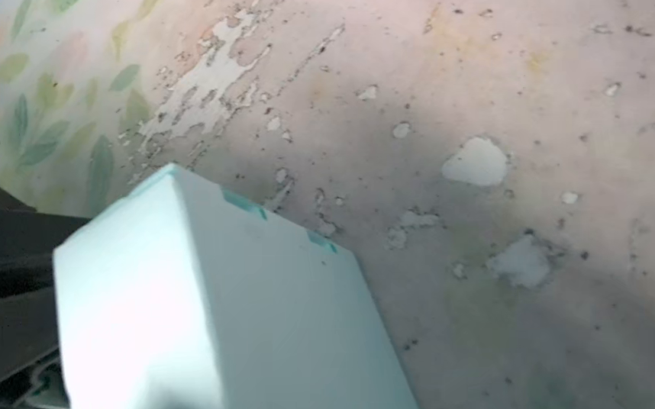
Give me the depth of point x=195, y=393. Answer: about 98 mm
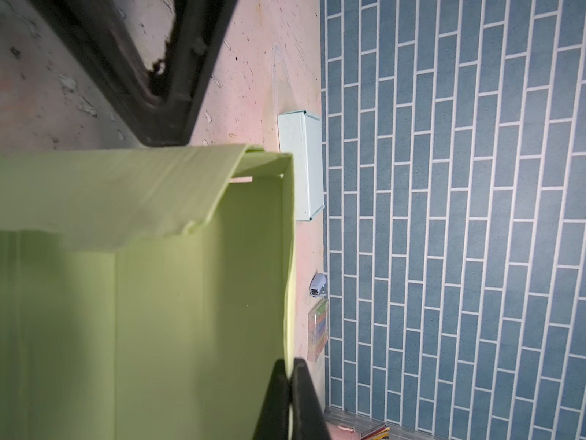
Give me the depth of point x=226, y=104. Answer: about 250 mm
